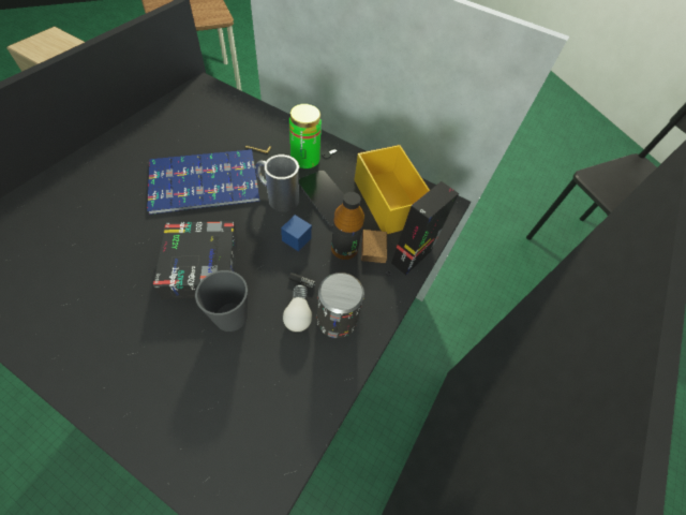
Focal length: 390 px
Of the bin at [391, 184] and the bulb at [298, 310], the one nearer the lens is the bulb.
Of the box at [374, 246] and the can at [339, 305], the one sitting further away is the box.
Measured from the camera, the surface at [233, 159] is 897 millimeters away.
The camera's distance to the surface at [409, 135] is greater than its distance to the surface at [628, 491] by 847 millimeters.
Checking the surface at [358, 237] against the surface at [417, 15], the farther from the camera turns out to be the surface at [417, 15].
